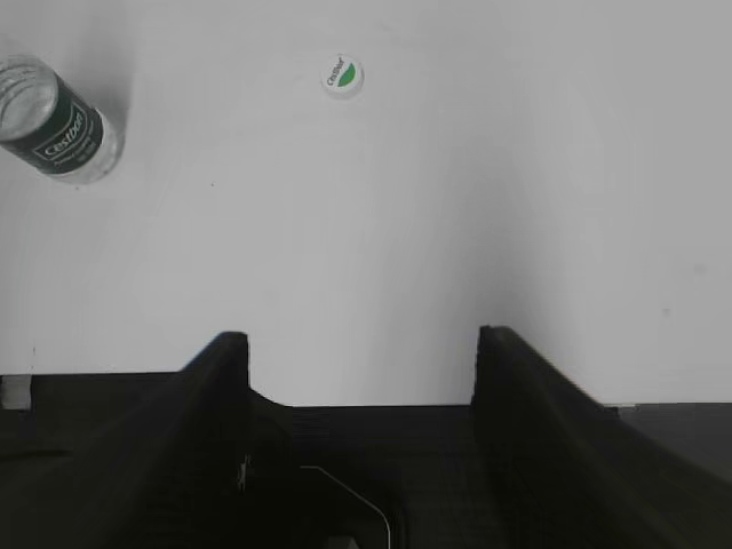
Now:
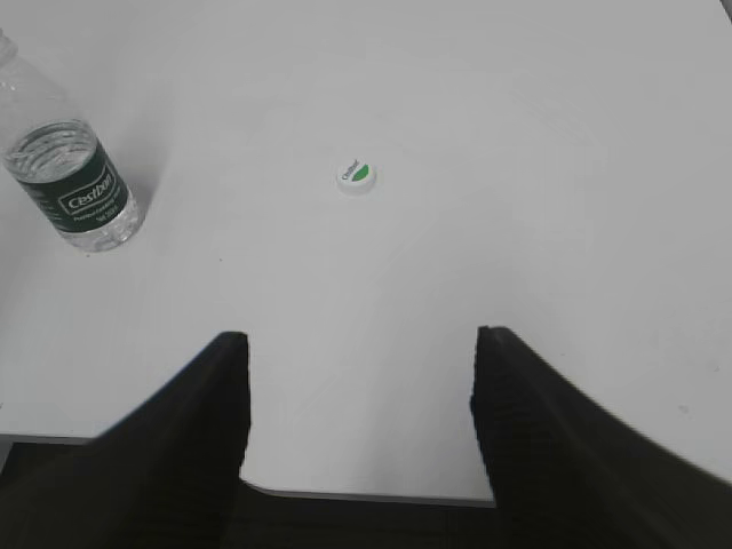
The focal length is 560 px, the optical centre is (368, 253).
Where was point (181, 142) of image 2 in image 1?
[146, 43]
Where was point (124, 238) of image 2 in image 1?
[108, 167]
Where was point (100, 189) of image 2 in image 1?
[73, 131]
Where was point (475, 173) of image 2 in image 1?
[470, 63]
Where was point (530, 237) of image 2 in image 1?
[526, 139]
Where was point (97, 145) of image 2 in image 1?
[58, 87]
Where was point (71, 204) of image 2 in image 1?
[47, 152]
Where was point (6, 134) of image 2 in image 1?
out of view
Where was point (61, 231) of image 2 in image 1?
[45, 173]
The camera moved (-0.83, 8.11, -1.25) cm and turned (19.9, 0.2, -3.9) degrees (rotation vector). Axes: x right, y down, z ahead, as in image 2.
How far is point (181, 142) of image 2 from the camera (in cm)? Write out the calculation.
In image 1: (146, 43)
Lens distortion: small
Without the rotation = (146, 43) rotated by (-19.9, -0.2, 3.9) degrees = (166, 233)
Disparity in y = 233 − 142 = 91 px
Pixels from centre = 233 − 253 = -20 px
Depth = (focal length × move down − pixels from centre × move ahead) ÷ disparity = (560 × 8.11 − (-20) × (-1.25)) ÷ 91 = (4541.6 − 25) ÷ 91 = 4516.6 ÷ 91 = 49.6 cm
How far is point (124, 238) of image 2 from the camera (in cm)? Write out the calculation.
In image 1: (108, 167)
Lens distortion: small
Without the rotation = (108, 167) rotated by (-19.9, -0.2, 3.9) degrees = (105, 346)
Disparity in y = 346 − 238 = 108 px
Pixels from centre = 346 − 253 = 93 px
Depth = (focal length × move down − pixels from centre × move ahead) ÷ disparity = (560 × 8.11 − 93 × (-1.25)) ÷ 108 = (4541.6 − (-116.25)) ÷ 108 = 4657.85 ÷ 108 = 43.1 cm
